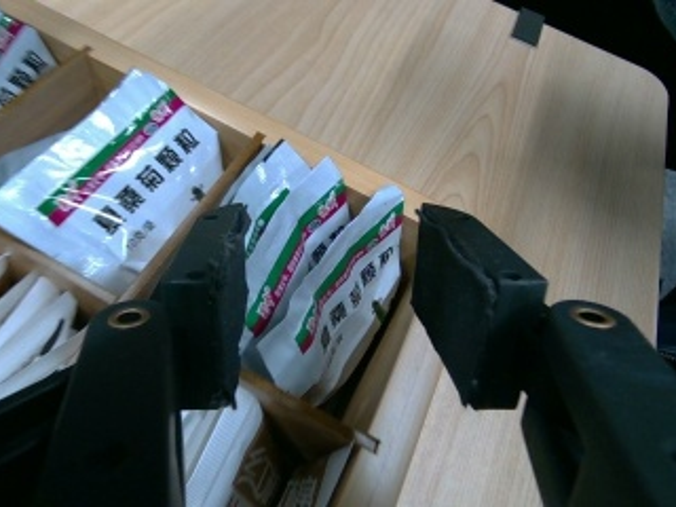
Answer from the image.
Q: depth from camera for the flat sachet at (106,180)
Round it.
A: Maybe 13 centimetres.
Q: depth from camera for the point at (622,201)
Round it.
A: I'd estimate 29 centimetres.
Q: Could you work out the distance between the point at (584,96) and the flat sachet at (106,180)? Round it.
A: Around 34 centimetres, point to point.
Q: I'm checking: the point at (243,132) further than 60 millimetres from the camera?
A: yes
